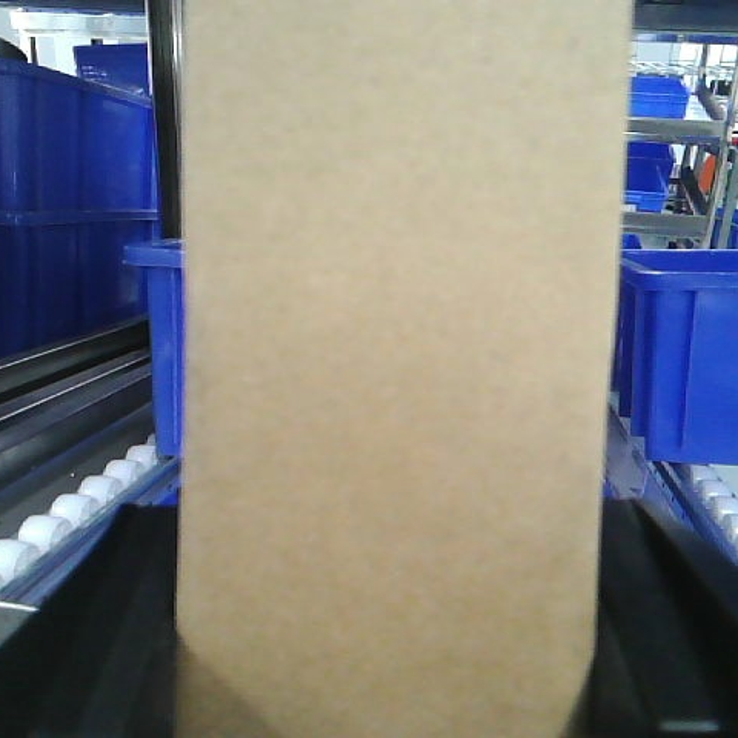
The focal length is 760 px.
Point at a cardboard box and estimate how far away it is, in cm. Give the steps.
Position in the image: (391, 308)
Endpoints: (186, 367), (609, 370)
Size in the image = sqrt((609 - 186)^2 + (370 - 367)^2) = 423 px
Actual size: about 4.6 cm
Distance = focal length * actual size / size in the image = 760 * 4.6 / 423 = 8.3 cm
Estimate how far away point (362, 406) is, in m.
0.081
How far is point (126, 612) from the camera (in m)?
0.081
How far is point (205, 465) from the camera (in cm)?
8.5
